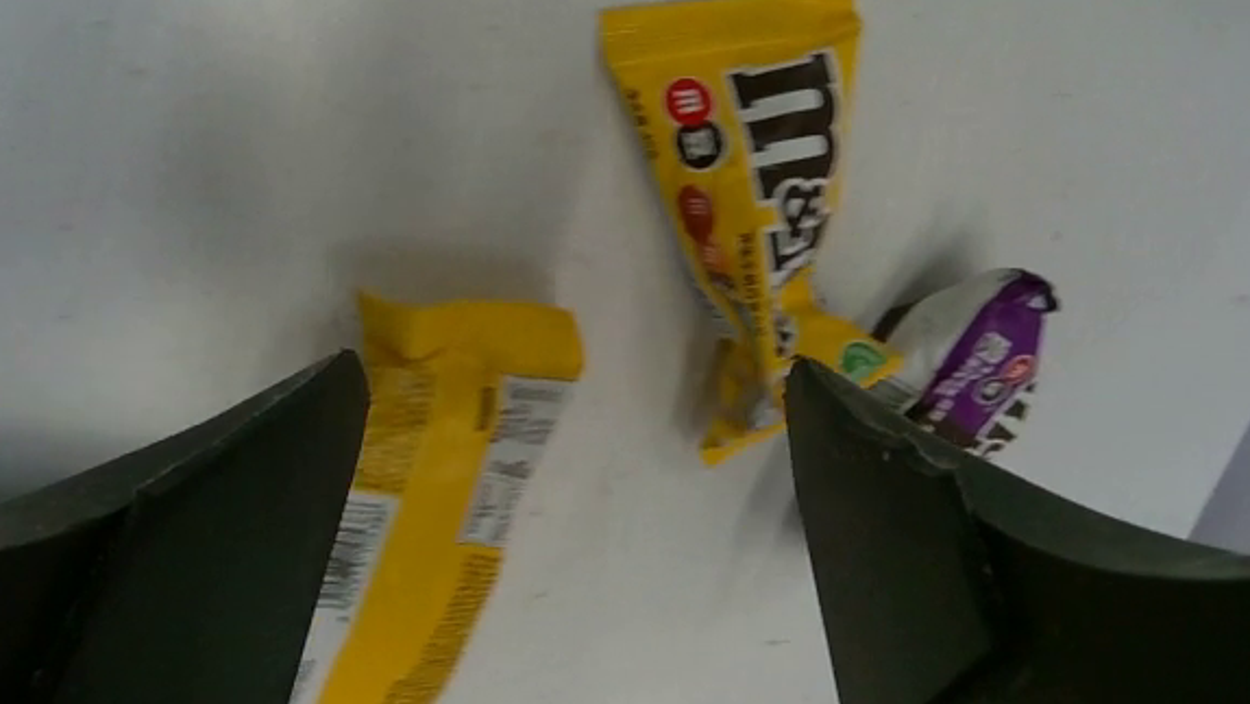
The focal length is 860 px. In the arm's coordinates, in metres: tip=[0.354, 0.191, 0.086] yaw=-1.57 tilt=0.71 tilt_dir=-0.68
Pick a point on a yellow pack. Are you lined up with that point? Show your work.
Yellow pack: pixel (473, 378)
Spot straight below the gripper: (445, 258)
Offset right in the picture ≈ -0.003 m
Offset up in the picture ≈ -0.020 m
Picture right, in the arm's axes = (cos(yaw), sin(yaw)) = (cos(-1.57), sin(-1.57)) = (0.001, -1.000)
Picture up, in the arm's axes = (-sin(yaw), cos(yaw)) = (1.000, 0.001)
Move = offset right · picture right + offset up · picture up = -0.003 · (0.001, -1.000) + (-0.020) · (1.000, 0.001) = (-0.020, 0.003) m
Target = tip + move = (0.354, 0.191) + (-0.020, 0.003) = (0.334, 0.194) m
Distance to move = √((-0.020)² + 0.003²) = 0.02022 m
Lined up (within 0.02 m)? 0.02022 ≥ 0.02, so no
